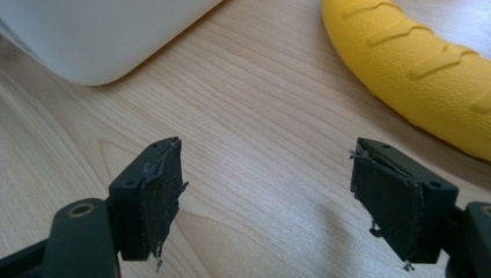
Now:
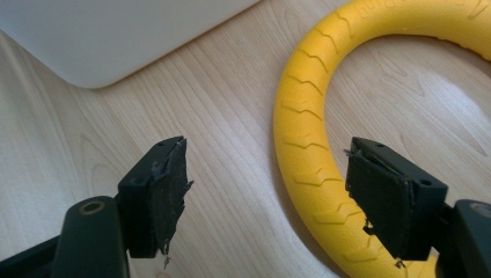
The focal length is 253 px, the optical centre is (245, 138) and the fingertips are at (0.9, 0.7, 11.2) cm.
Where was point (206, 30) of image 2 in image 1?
[214, 6]
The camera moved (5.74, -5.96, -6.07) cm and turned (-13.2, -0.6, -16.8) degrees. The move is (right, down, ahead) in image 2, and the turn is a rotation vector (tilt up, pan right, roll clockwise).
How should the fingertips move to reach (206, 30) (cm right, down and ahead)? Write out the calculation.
Match in image 1: (214, 6)
Lens distortion: small
Corrected for the turn = (214, 6) rotated by (13.2, 0.6, 16.8) degrees = (267, -83)
Disparity in y = -83 - 30 = -113 px
Pixels from centre = -83 - 138 = -221 px
Depth = (focal length * move down - pixels from centre * move ahead) / disparity = (253 * (-5.96) - (-221) * (-6.07)) / (-113) = (-1507.88 - 1341.47) / (-113) = -2849.35 / (-113) = 25.2 cm
Right of the camera = (x - centre x) * depth / focal length = (206 - 245) * 25.2 / 253 = -3.9 cm
Down from the camera = (y - centre y) * depth / focal length = (30 - 138) * 25.2 / 253 = -10.8 cm
Offset = (right, down, depth) - fingertips = (-3.9, -10.8, 25.2) - (0.9, 0.7, 11.2) = (-4.8, -11.5, 14.0) cm
Between the fingers? no
